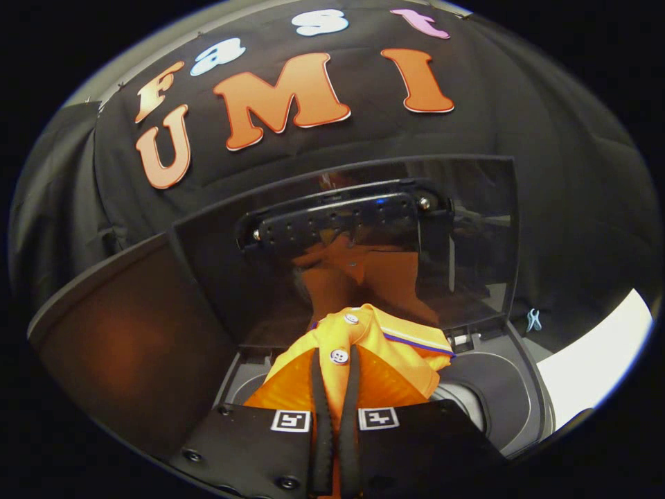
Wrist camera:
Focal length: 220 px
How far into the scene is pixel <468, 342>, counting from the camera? 23.7 cm or so.
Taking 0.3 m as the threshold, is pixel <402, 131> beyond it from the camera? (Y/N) Y
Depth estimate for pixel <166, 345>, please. I'd say 19.4 cm.
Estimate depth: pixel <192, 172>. Roughly 59.5 cm.
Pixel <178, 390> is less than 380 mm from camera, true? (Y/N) Y
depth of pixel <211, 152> Looks like 56.4 cm.
